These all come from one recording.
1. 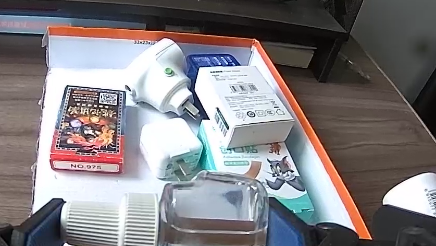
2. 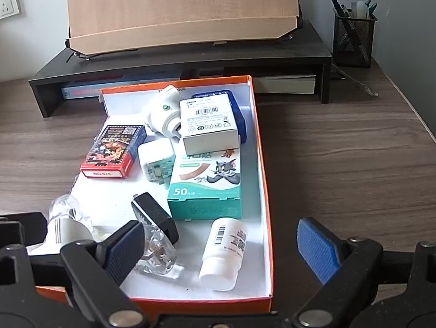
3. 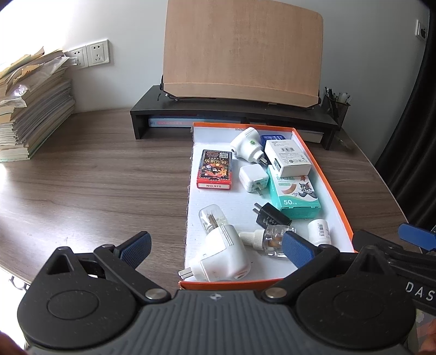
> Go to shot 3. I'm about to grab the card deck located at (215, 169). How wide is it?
0.057 m
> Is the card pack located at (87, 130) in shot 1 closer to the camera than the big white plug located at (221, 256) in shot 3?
nope
